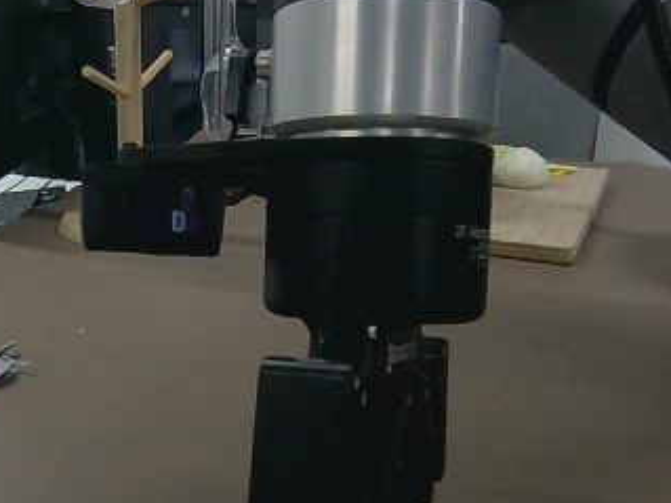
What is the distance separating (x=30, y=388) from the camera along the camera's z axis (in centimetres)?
62.1

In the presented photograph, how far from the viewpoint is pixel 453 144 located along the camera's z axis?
28.9 centimetres

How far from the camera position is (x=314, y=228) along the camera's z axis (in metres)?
0.29

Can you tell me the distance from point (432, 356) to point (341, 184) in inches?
2.63

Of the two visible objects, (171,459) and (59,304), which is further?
(59,304)

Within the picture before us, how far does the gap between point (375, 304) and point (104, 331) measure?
0.47 meters

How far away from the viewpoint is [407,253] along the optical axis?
28.8cm

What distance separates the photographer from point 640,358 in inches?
28.07

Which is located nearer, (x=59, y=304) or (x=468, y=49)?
(x=468, y=49)

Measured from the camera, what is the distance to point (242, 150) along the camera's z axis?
0.30m

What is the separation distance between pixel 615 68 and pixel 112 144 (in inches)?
38.30

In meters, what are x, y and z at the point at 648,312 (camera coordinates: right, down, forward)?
(0.244, 0.049, 0.805)

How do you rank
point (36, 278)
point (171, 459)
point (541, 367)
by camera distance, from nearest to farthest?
point (171, 459) → point (541, 367) → point (36, 278)

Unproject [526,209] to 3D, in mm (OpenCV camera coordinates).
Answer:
(190, -41, 1023)

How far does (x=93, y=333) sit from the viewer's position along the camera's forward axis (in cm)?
71.5

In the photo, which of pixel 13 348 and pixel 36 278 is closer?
pixel 13 348

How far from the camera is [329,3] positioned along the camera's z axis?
29.1cm

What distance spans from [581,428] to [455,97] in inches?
14.63

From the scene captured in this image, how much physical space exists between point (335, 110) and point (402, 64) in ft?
0.07

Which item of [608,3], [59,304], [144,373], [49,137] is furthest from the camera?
[49,137]

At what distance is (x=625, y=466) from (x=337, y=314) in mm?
336

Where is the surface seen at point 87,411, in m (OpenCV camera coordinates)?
(-0.155, 0.100, 0.596)

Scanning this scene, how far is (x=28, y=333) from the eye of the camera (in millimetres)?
710
